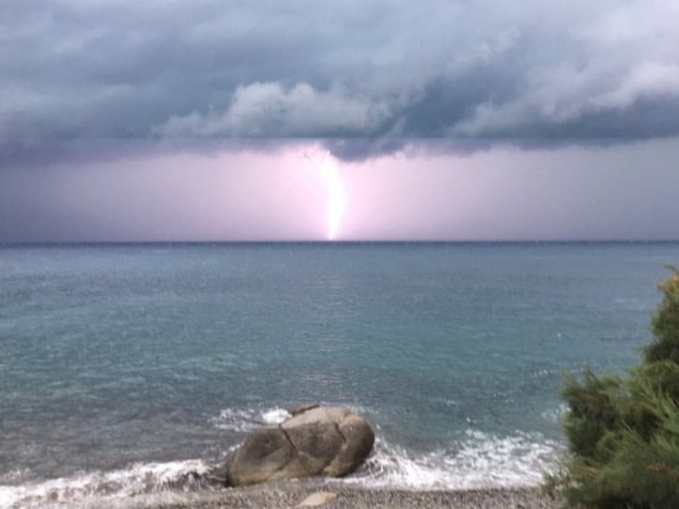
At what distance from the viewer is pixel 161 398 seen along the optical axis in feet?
90.5

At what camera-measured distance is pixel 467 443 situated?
828 inches

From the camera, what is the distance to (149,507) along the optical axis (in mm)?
15896

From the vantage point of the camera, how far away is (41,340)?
43.2 m

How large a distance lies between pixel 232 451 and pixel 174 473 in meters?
1.95

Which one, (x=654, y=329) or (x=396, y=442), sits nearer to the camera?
(x=654, y=329)

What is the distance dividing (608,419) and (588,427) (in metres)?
0.32

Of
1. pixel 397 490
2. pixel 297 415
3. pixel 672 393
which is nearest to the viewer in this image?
pixel 672 393

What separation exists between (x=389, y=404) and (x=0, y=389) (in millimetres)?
15916

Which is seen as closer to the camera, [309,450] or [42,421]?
[309,450]

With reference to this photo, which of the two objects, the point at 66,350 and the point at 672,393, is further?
the point at 66,350

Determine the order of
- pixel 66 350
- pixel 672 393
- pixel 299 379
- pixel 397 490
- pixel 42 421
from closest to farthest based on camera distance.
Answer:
pixel 672 393 < pixel 397 490 < pixel 42 421 < pixel 299 379 < pixel 66 350

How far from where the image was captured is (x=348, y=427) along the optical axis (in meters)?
19.2

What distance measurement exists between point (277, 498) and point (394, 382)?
1413 centimetres

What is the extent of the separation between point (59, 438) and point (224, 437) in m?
5.11

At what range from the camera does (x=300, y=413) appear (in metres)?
20.8

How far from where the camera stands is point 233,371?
33.5 m

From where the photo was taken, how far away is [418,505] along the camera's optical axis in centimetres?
1558

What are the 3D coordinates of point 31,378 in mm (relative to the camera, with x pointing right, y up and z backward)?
(-13473, -5449, -31247)

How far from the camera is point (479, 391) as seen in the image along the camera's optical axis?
2774cm

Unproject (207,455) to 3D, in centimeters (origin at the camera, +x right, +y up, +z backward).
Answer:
(-376, -574, -2009)

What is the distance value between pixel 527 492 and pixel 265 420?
33.9 ft

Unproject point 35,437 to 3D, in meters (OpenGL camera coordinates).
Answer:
(-9.41, -5.67, -22.07)
